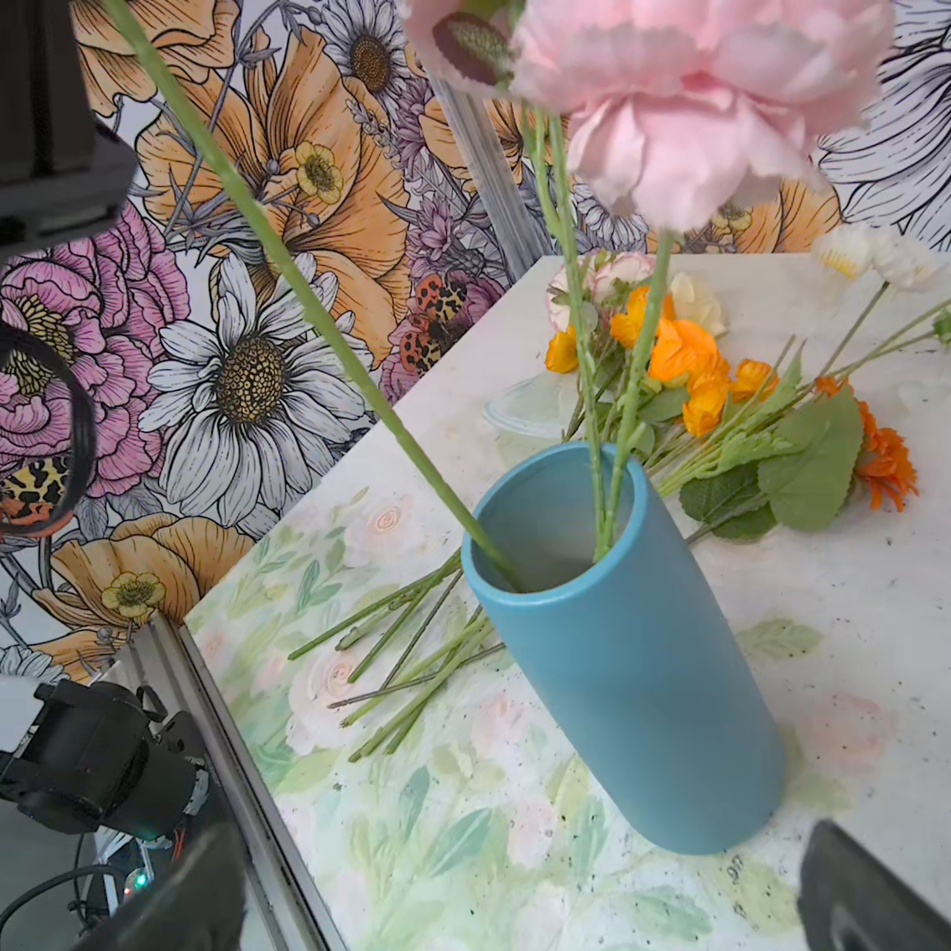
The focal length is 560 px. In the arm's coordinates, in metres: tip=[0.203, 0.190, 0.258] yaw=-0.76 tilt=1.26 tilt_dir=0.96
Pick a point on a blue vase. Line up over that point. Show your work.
Blue vase: pixel (617, 637)
Spot straight below the gripper: below the picture
Offset right in the picture: about 0.008 m
Offset up in the picture: about 0.074 m
Picture right, in the arm's axes = (cos(yaw), sin(yaw)) = (cos(-0.76), sin(-0.76)) = (0.725, -0.689)
Picture up, in the arm's axes = (-sin(yaw), cos(yaw)) = (0.689, 0.725)
Move = offset right * picture right + offset up * picture up = 0.008 * (0.725, -0.689) + 0.074 * (0.689, 0.725) = (0.057, 0.048) m
Target = tip + move = (0.203, 0.190) + (0.057, 0.048) = (0.260, 0.238) m
Distance to move = sqrt(0.057^2 + 0.048^2) = 0.075 m
Lined up before the move (within 0.02 m)? 0.075 >= 0.02, so no
